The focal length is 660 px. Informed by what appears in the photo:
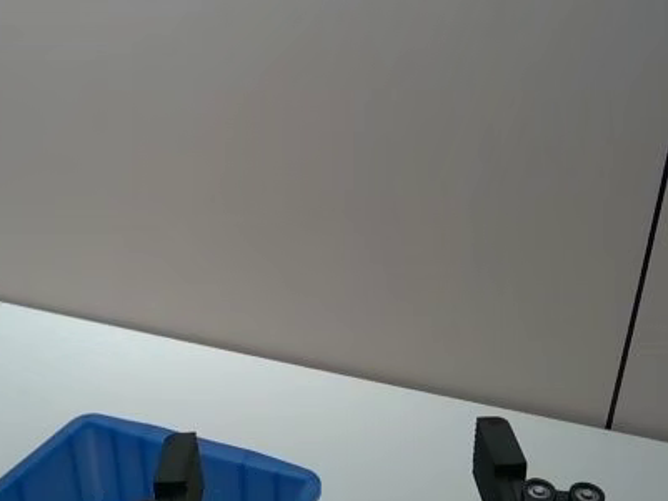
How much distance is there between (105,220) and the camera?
66.7 cm

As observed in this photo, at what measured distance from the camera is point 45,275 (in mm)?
722

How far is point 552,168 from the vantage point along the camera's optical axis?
1.662ft

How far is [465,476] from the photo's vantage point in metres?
0.49

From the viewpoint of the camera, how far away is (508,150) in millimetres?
514

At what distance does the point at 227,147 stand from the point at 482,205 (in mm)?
232

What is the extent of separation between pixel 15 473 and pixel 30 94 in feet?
1.34

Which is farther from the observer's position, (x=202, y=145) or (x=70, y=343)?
(x=70, y=343)

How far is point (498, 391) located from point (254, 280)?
0.25 metres

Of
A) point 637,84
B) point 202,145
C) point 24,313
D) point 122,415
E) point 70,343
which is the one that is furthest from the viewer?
point 24,313

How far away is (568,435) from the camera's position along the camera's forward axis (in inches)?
21.13

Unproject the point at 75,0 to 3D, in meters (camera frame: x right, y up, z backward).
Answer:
(-0.237, 0.229, -0.601)

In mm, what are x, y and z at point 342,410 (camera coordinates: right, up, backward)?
(7, -140, -569)

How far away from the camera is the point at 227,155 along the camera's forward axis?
1.965 ft

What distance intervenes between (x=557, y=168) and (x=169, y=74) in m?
0.34

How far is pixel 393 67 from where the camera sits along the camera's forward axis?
20.65 inches

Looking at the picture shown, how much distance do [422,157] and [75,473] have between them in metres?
0.35

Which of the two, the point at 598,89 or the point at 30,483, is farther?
the point at 598,89

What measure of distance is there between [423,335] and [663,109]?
0.26m

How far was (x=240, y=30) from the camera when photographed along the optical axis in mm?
558

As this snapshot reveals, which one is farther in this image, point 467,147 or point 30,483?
point 467,147

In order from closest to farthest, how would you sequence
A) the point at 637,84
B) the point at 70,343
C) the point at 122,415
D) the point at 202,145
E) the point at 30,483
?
1. the point at 30,483
2. the point at 637,84
3. the point at 122,415
4. the point at 202,145
5. the point at 70,343

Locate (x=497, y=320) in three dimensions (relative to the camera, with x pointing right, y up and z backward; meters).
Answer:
(0.139, -0.060, -0.562)
